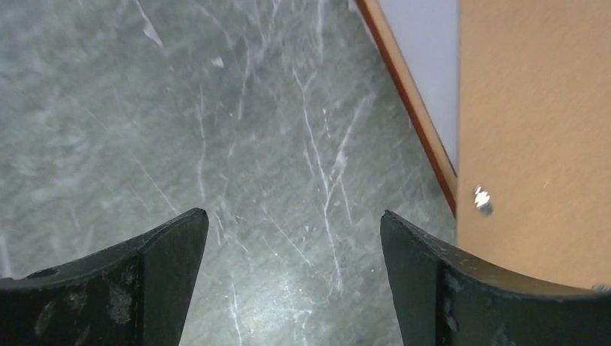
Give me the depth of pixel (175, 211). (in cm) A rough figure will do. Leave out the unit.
37
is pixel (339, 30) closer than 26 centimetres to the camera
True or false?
False.
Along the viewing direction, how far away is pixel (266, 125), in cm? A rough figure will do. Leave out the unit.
39
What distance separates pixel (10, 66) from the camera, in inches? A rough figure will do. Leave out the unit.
14
